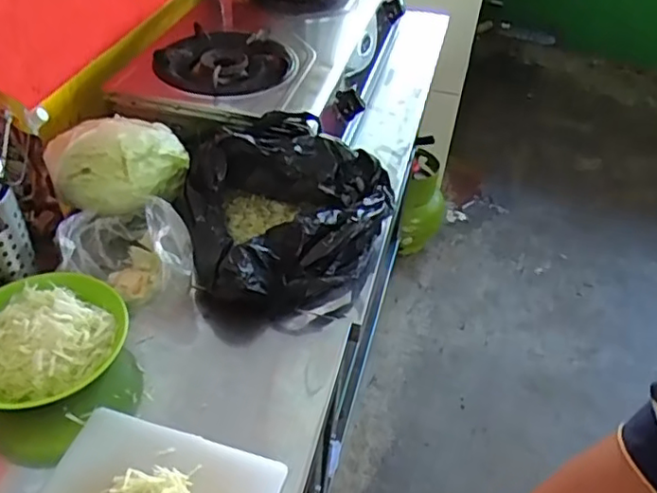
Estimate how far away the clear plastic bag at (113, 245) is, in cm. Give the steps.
Opposite edges: (57, 243), (191, 243)
Real span: about 15.9 cm
Span in the image = 191 - 57 = 134 px
Focal length: about 620 px
Distance from the camera = focal length * real span / span in the image = 620 * 15.9 / 134 = 73.6 cm
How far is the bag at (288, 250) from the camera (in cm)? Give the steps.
Opposite edges: (284, 112), (284, 327)
Real span: about 27.5 cm
Span in the image = 327 - 112 = 215 px
Distance from the camera = focal length * real span / span in the image = 620 * 27.5 / 215 = 79.3 cm
